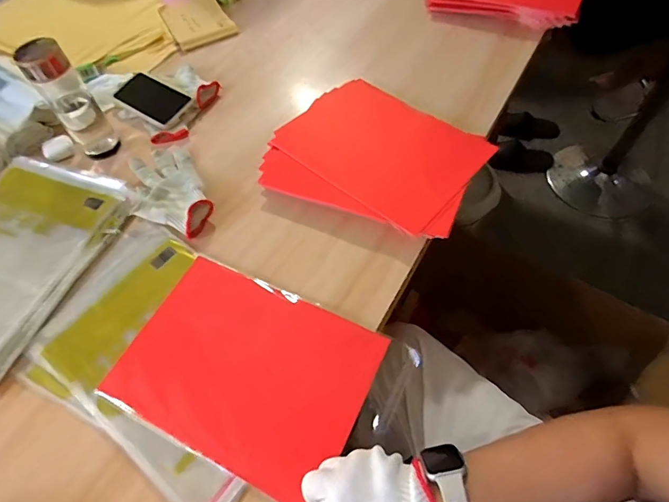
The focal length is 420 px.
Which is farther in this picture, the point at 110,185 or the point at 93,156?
the point at 93,156

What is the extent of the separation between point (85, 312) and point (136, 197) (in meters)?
0.19

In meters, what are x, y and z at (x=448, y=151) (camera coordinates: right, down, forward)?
(0.184, -0.160, 0.676)

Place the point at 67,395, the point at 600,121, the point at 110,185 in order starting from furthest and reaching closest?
the point at 600,121 > the point at 110,185 > the point at 67,395

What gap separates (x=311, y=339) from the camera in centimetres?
55.9

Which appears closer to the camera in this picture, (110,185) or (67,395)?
(67,395)

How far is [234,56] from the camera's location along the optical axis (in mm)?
904

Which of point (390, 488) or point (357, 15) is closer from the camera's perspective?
point (390, 488)

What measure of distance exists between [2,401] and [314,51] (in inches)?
31.95

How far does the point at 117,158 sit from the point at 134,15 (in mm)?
467

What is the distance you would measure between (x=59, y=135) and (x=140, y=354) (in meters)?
0.47

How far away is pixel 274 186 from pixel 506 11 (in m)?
0.65

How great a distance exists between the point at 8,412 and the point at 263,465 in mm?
310

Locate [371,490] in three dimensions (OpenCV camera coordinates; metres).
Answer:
(0.033, 0.211, 0.373)

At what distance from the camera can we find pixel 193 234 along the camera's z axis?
61.8 centimetres

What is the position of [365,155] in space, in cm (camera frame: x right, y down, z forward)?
(5.5, -16.8, 73.4)

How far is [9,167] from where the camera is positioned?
0.69 m

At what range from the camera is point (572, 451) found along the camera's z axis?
36.6 cm

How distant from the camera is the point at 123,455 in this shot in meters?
0.46

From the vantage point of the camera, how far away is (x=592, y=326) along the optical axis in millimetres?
898

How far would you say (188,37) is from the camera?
0.92m

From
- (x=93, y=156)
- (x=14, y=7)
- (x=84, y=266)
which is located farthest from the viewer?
(x=14, y=7)

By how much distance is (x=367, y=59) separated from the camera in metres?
0.86
